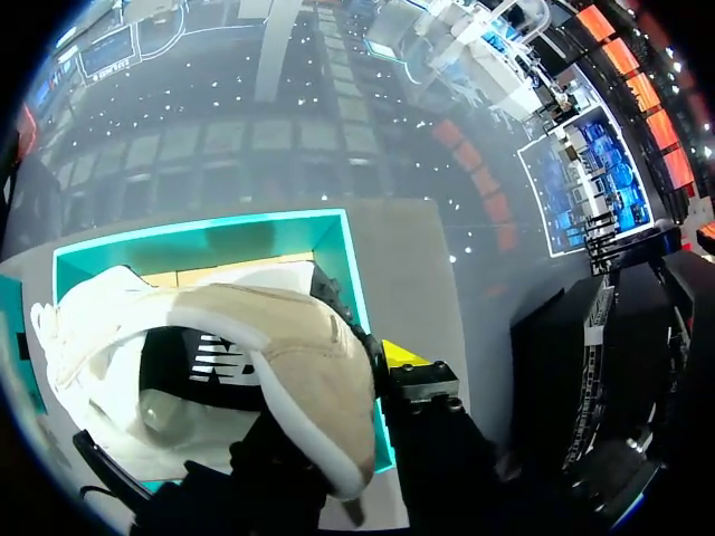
Q1. distance camera point (269,84)
(a) 216 millimetres (b) 387 millimetres
A1. b

Q2. Along the optical axis, what's the offset from the shoebox at (202,237) to point (372,172)?
(a) 249 millimetres (b) 447 millimetres
A2. a

Q3. Along the camera's depth axis, how much farther is point (410,109) than point (216,97)?
(a) 447 millimetres (b) 213 millimetres (c) 102 millimetres
A3. b

Q4. Identify the one closer to the camera: point (505,232) or point (355,181).
(a) point (505,232) (b) point (355,181)
A4. b

Q5. What is the distance between the camera and point (212,248)?
(a) 225 millimetres (b) 444 millimetres (c) 876 millimetres
A5. a

